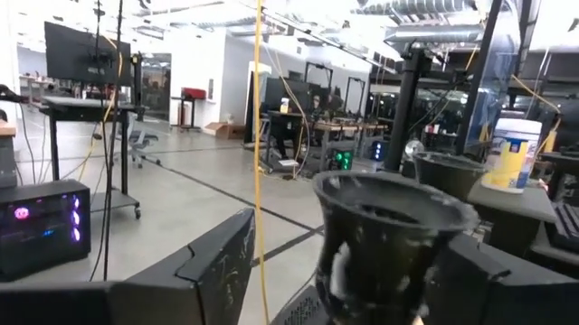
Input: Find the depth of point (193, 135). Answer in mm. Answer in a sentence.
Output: From where the picture was taken, point (193, 135) is about 6230 mm away.
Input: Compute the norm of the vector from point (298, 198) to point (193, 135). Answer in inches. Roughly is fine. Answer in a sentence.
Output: Between point (298, 198) and point (193, 135), the distance is 141 in.
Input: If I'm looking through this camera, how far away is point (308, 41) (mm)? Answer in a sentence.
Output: Point (308, 41) is at a depth of 5691 mm.
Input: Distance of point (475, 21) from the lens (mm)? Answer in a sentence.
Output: The z-distance from the camera to point (475, 21) is 4251 mm.
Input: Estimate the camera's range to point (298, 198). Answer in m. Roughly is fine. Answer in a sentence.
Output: The camera is separated from point (298, 198) by 3.59 m.
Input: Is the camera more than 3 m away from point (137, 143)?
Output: Yes
